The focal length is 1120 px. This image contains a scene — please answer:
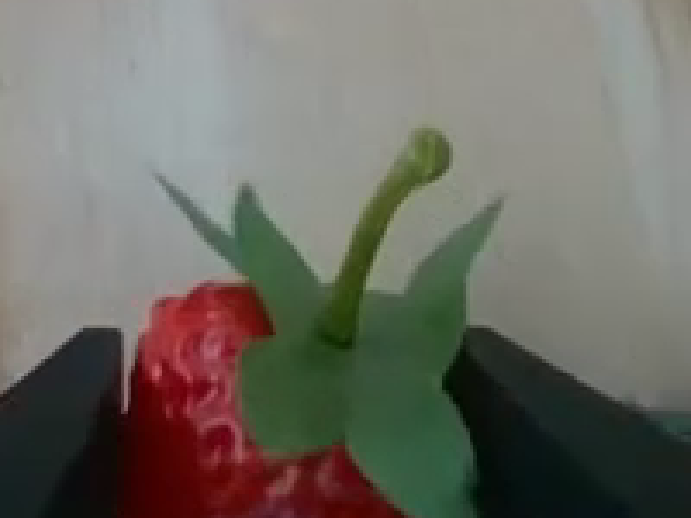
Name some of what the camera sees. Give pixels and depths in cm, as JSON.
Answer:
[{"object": "strawberry", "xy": [264, 467], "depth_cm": 9.4}]

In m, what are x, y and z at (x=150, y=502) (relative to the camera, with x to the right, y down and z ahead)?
(-0.017, 0.021, 0.097)

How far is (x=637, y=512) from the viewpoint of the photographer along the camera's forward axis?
73mm

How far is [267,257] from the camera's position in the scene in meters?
0.106

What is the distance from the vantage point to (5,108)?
0.121m

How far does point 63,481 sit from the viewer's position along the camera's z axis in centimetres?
7.3

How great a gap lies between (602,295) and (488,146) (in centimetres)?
2.0

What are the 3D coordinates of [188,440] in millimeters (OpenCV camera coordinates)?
(-14, 15, 95)

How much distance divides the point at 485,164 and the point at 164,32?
39mm

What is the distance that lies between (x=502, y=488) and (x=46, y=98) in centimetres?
6.5

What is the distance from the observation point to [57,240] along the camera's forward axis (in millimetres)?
119

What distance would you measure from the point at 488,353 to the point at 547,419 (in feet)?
0.050

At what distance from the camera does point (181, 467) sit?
0.313ft

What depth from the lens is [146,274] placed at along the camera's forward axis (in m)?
0.119

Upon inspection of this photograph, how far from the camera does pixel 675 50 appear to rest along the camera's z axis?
0.131 m
